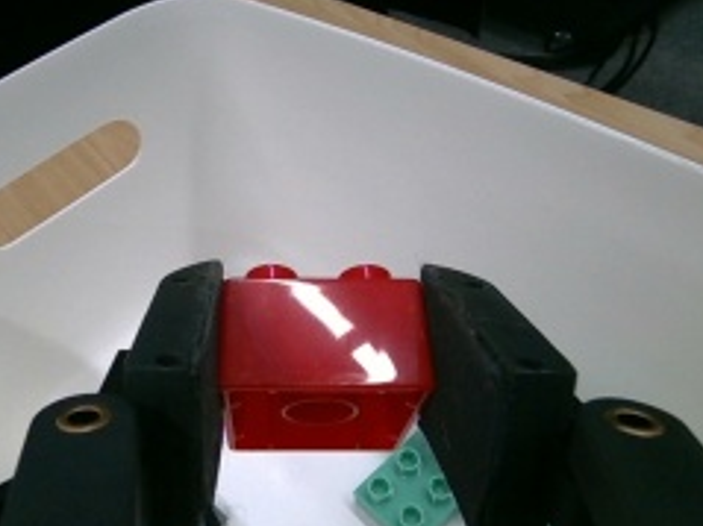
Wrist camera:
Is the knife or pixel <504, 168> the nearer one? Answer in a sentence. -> I can't see the knife here.
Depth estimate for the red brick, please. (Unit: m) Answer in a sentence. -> Looking through the camera, the red brick is about 0.097 meters away.
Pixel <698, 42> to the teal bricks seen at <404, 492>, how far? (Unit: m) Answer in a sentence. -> Pixel <698, 42> and the teal bricks seen at <404, 492> are 1.621 meters apart.
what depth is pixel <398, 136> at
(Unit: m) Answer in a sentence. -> The estimated depth of pixel <398, 136> from the camera is 0.230 meters.
